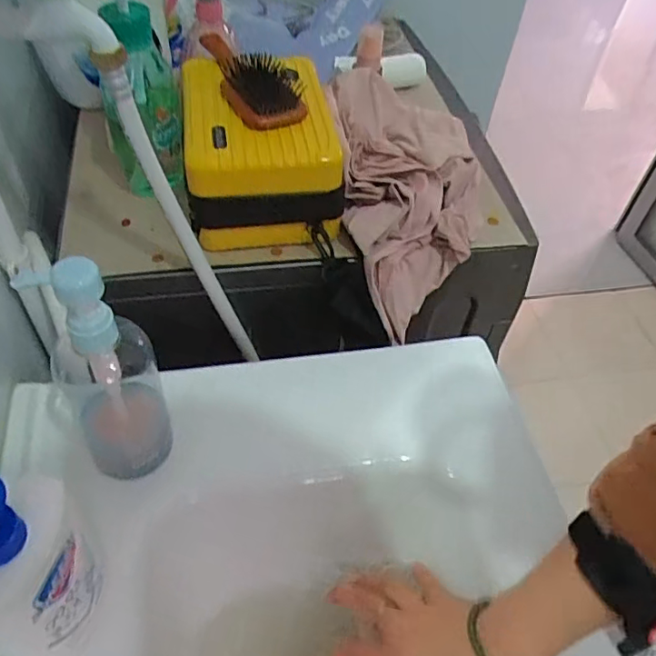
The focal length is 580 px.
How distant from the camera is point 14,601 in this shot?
328 millimetres

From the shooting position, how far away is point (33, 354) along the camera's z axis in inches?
22.12

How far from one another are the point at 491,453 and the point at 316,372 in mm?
182

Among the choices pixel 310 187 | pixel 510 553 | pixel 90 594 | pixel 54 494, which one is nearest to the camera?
pixel 54 494

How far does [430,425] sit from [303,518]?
14.6cm

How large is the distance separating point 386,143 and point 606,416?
138.8cm

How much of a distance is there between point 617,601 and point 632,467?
0.280ft

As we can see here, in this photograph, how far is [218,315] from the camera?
2.044 ft

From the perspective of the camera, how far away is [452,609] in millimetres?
459

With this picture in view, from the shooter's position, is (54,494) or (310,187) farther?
(310,187)

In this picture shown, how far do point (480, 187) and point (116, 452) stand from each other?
0.450 metres

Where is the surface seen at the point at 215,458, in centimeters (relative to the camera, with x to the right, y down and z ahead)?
(-10.3, 11.9, 53.2)

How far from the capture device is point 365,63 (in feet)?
2.296

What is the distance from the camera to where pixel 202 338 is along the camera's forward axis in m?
0.634

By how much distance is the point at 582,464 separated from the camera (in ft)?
5.637

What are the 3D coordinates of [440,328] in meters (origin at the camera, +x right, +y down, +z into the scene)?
(0.139, 0.001, 0.721)

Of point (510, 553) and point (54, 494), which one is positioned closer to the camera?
point (54, 494)

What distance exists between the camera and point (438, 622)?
0.440m

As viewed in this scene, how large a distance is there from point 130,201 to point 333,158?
0.821ft

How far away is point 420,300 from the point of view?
628 mm

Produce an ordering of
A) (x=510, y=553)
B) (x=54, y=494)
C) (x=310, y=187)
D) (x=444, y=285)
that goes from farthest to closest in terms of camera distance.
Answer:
(x=444, y=285), (x=310, y=187), (x=510, y=553), (x=54, y=494)

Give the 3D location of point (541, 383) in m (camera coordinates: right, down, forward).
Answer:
(0.602, 0.158, 1.639)

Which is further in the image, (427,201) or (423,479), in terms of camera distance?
(427,201)
